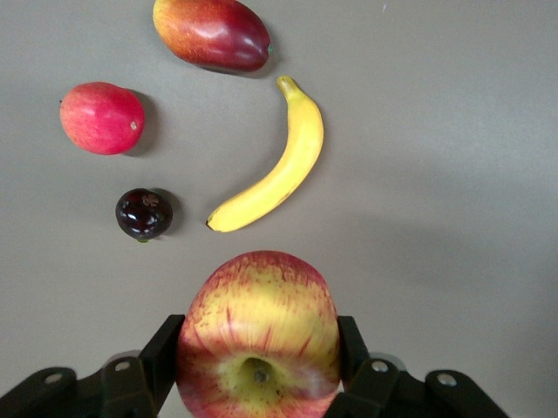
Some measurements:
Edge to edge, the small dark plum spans 5.9 cm.
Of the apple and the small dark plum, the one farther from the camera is the small dark plum.
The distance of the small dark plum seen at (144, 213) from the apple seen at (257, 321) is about 28.8 cm.
